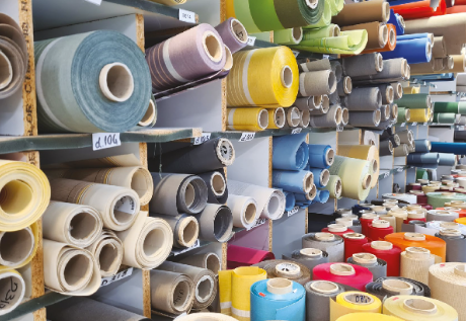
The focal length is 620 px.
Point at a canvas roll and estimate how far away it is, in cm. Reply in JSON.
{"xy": [97, 96], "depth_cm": 159.2}
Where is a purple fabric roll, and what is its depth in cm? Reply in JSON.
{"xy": [185, 58], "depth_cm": 188.6}
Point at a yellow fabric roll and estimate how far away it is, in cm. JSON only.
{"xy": [418, 309], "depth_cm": 179.0}
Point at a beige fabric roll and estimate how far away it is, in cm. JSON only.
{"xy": [99, 199], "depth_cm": 169.8}
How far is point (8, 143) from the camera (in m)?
1.497
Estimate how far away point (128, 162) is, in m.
1.893
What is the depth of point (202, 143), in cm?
214.9
